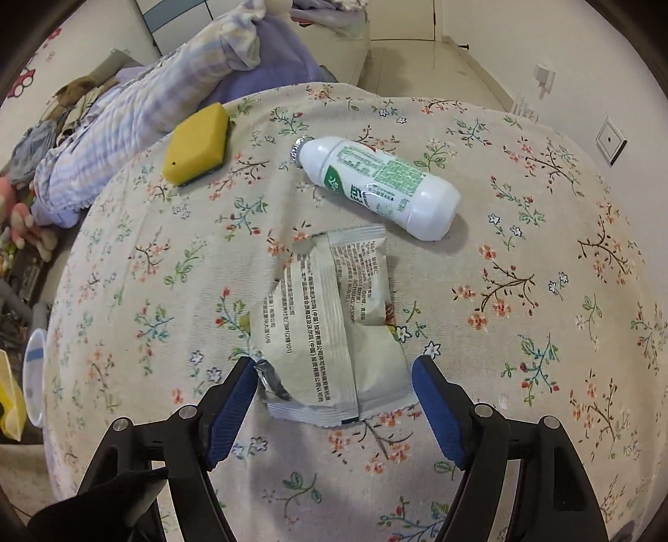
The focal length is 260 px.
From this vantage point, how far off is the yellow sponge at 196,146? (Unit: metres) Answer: 0.179m
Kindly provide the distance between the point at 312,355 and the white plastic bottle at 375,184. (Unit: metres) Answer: 0.098m
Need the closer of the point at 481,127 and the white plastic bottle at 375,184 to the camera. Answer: the white plastic bottle at 375,184
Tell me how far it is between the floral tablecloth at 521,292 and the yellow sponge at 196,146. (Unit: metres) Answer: 0.276m
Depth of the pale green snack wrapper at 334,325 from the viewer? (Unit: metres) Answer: 0.115m
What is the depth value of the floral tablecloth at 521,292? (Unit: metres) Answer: 0.125m
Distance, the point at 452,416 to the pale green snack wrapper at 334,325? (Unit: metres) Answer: 0.064m
